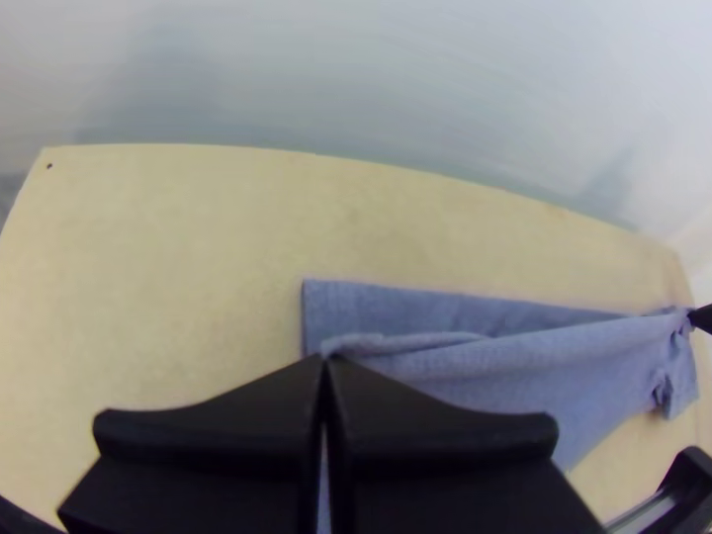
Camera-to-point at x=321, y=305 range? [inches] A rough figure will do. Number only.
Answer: 9
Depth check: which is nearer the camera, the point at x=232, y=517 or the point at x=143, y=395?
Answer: point at x=232, y=517
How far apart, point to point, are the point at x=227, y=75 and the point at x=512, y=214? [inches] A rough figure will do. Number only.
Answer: 14
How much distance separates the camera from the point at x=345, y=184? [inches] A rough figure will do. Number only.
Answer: 12
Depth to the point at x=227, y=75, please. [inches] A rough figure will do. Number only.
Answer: 13
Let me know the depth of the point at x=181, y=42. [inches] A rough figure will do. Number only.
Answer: 11
